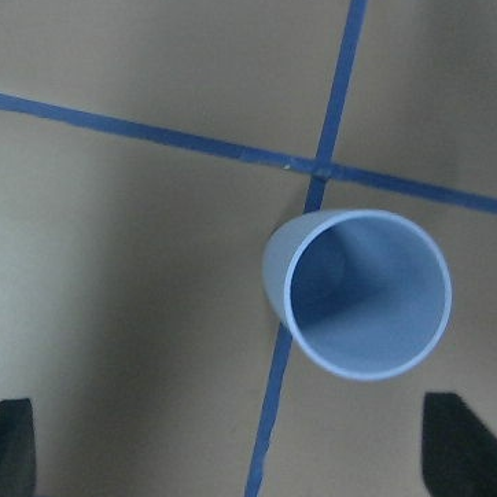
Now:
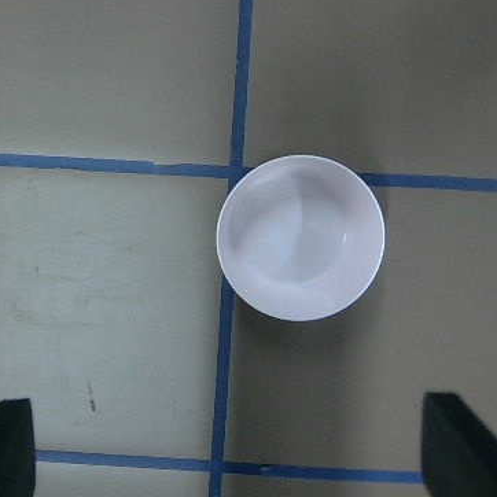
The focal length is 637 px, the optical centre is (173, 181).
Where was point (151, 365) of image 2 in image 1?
out of view
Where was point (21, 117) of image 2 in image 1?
out of view
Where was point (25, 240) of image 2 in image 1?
out of view
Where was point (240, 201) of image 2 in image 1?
out of view
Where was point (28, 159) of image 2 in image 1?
out of view
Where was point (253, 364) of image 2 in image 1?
out of view
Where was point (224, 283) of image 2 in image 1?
out of view
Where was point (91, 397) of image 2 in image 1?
out of view
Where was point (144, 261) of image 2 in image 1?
out of view
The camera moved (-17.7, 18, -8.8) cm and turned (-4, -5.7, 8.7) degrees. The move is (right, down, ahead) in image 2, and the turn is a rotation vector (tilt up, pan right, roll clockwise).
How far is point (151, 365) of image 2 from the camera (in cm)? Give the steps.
In image 1: out of view, so can't triangulate
Estimated depth: about 51.2 cm
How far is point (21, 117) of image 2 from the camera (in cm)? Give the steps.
In image 1: out of view, so can't triangulate
Estimated depth: about 49.8 cm
